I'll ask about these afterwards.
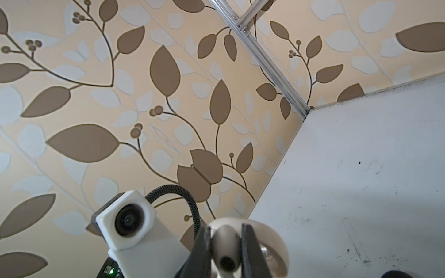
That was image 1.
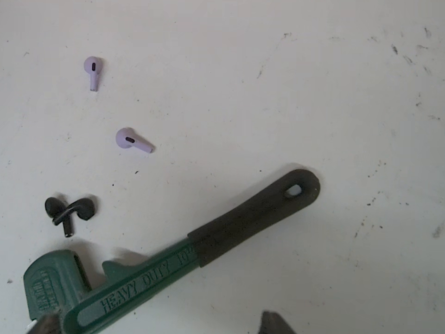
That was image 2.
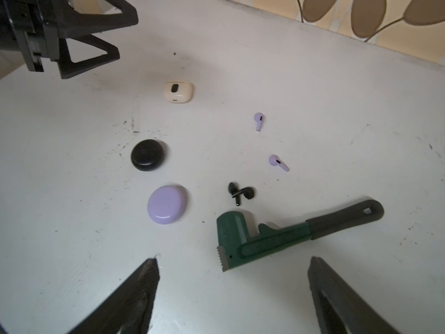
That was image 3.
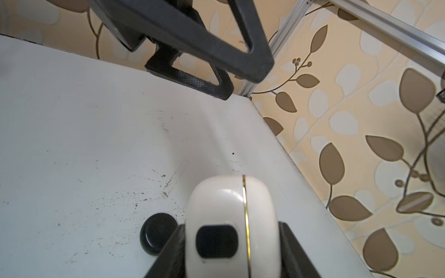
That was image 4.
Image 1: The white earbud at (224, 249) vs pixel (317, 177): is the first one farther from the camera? no
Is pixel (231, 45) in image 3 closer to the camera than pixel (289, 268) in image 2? no
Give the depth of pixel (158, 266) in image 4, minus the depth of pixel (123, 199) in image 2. -17.3 centimetres
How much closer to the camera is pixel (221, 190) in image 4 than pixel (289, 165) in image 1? 58.3 centimetres
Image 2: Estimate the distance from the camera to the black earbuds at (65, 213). 21.9 centimetres
